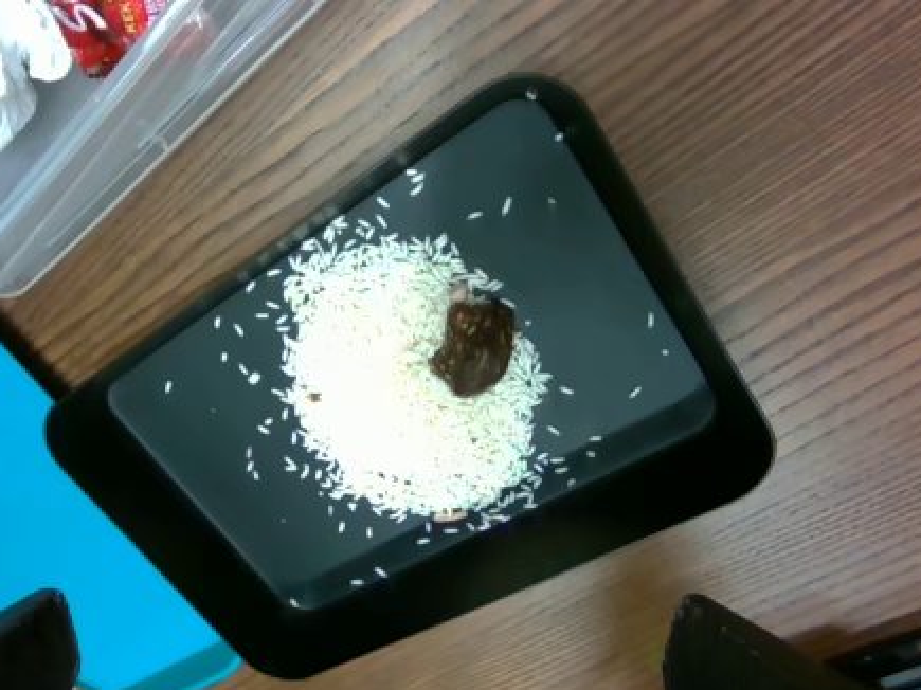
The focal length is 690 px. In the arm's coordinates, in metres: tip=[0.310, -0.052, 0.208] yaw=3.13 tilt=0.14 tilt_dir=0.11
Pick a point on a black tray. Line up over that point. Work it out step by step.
Black tray: pixel (280, 578)
Spot straight below the gripper: (443, 243)
Error right in the picture ≈ -0.080 m
Error up in the picture ≈ -0.193 m
Picture right, in the arm's axes = (cos(yaw), sin(yaw)) = (cos(3.13), sin(3.13)) = (-1.000, 0.012)
Picture up, in the arm's axes = (-sin(yaw), cos(yaw)) = (-0.012, -1.000)
Move = error right * picture right + error up * picture up = -0.080 * (-1.000, 0.012) + (-0.193) * (-0.012, -1.000) = (0.082, 0.192) m
New position = tip + move = (0.310, -0.052) + (0.082, 0.192) = (0.392, 0.140) m
Distance to move = sqrt(0.082^2 + 0.192^2) = 0.209 m
Lined up before moving (within 0.02 m)? 0.209 >= 0.02, so no
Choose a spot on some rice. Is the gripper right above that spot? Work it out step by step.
Rice: pixel (422, 451)
Spot straight below the gripper: (443, 243)
Error right in the picture ≈ -0.004 m
Error up in the picture ≈ -0.101 m
Picture right, in the arm's axes = (cos(yaw), sin(yaw)) = (cos(3.13), sin(3.13)) = (-1.000, 0.012)
Picture up, in the arm's axes = (-sin(yaw), cos(yaw)) = (-0.012, -1.000)
Move = error right * picture right + error up * picture up = -0.004 * (-1.000, 0.012) + (-0.101) * (-0.012, -1.000) = (0.005, 0.101) m
New position = tip + move = (0.310, -0.052) + (0.005, 0.101) = (0.315, 0.049) m
Distance to move = sqrt(0.005^2 + 0.101^2) = 0.101 m
Lined up (within 0.02 m)? 0.101 >= 0.02, so no
